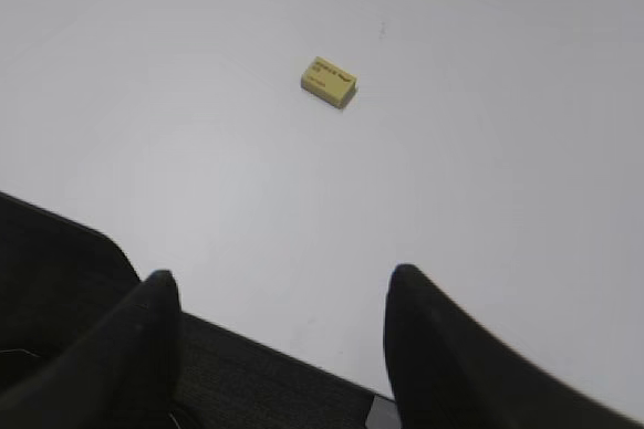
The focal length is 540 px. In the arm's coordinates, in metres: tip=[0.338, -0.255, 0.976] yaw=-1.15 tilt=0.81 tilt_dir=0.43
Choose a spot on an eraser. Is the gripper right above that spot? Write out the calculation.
Eraser: at (325, 80)
Where the gripper would land: (283, 402)
Error right in the picture ~ 0.029 m
Error up in the picture ~ 0.184 m
Picture right, in the arm's axes = (cos(yaw), sin(yaw)) = (cos(-1.15), sin(-1.15)) = (0.408, -0.913)
Picture up, in the arm's axes = (-sin(yaw), cos(yaw)) = (0.913, 0.408)
Move = error right * picture right + error up * picture up = 0.029 * (0.408, -0.913) + 0.184 * (0.913, 0.408) = (0.180, 0.049) m
New position = tip + move = (0.338, -0.255) + (0.180, 0.049) = (0.518, -0.206) m
Distance to move = sqrt(0.180**2 + 0.049**2) = 0.187 m
Lined up (within 0.02 m)? 0.187 >= 0.02, so no
